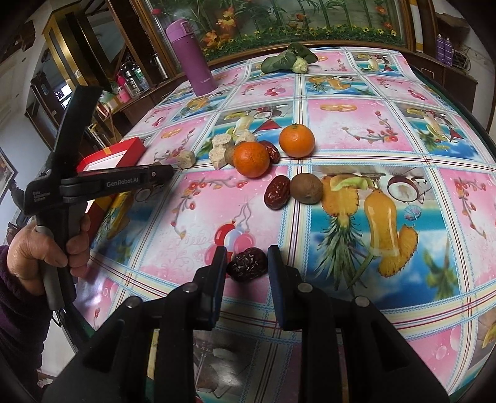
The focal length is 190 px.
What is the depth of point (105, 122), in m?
1.574
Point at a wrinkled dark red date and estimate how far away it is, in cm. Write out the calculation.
Position in the image: (248, 264)
Edge pixels: (240, 252), (254, 279)
Size in the image = √((254 − 240)² + (279 − 252)²) = 30 px
Real size ≈ 2.0 cm
Distance = focal length × real size / size in the image = 190 × 2.0 / 30 = 12.7 cm
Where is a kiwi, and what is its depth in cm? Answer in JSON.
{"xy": [306, 188], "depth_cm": 13.3}
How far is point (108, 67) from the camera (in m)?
1.313
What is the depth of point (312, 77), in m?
0.325
